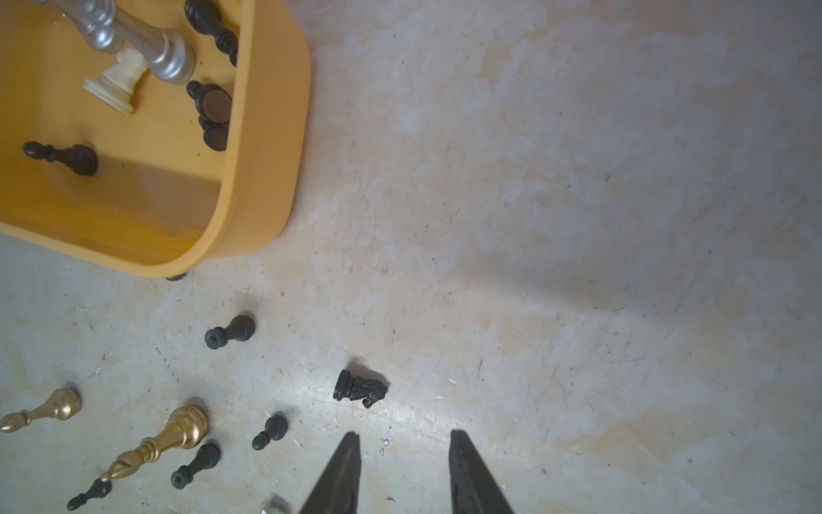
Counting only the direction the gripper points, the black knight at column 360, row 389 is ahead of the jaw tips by 0.065m.
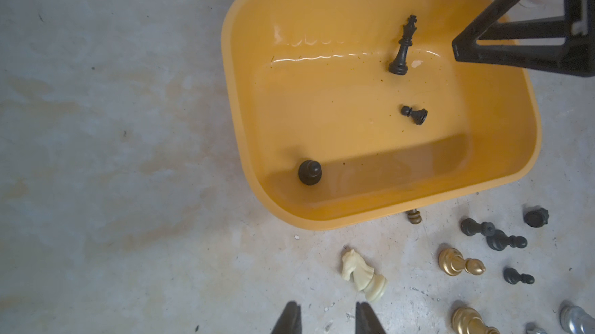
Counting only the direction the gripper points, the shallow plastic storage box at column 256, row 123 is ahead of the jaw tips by 0.135m.
